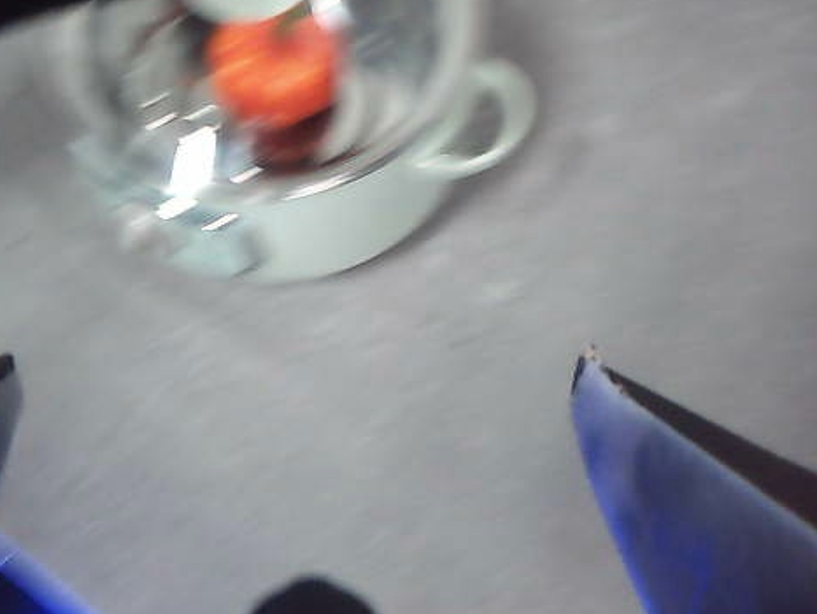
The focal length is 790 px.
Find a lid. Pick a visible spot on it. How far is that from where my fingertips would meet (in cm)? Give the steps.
Where the fingertips would meet: pixel (299, 376), depth ≈ 13.4 cm
Lid: pixel (291, 49), depth ≈ 45.2 cm
Ahead = object depth - fingertip depth = 45.2 - 13.4 = 31.8 cm
Right of the fingertips ≈ -0.4 cm
Down from the fingertips ≈ -12.5 cm
Distance = sqrt(ahead^2 + right^2 + down^2) = sqrt(31.8^2 + (-0.4)^2 + (-12.5)^2) = 34.2 cm
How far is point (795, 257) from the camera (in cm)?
49.6
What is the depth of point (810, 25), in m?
0.561
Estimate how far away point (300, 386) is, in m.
0.483
